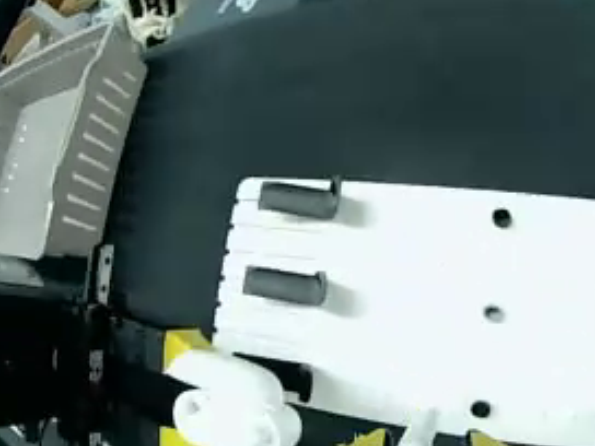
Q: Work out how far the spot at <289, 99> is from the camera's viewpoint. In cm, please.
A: 37.7 cm
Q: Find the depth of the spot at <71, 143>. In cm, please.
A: 39.2 cm
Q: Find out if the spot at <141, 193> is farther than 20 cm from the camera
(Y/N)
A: Y
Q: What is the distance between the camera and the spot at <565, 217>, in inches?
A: 9.9 in
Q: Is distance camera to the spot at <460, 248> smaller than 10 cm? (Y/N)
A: N
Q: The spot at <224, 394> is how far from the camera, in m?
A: 0.169 m
